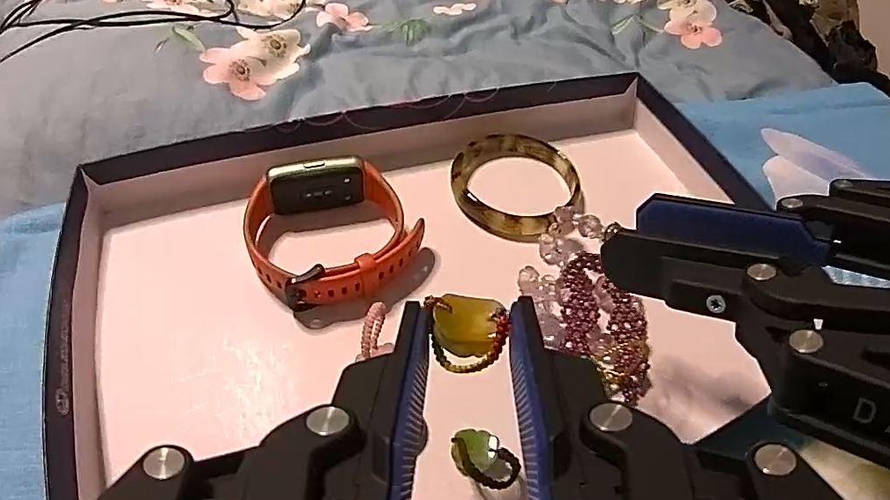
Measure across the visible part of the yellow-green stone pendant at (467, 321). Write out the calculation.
True span: about 1.4 cm
Endpoints: (463, 357), (470, 297)
Span in pixels = sqrt((470 - 463)^2 + (357 - 297)^2) = 60 px
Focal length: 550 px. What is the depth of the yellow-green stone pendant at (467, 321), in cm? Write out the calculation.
Depth = focal length * true span / span in pixels = 550 * 1.4 / 60 = 12.8 cm
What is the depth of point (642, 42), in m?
0.67
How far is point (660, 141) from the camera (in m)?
0.29
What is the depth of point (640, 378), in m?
0.19
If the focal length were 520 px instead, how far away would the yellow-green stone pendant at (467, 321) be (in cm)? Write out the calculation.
Depth = focal length * true span / span in pixels = 520 * 1.4 / 60 = 12.1 cm
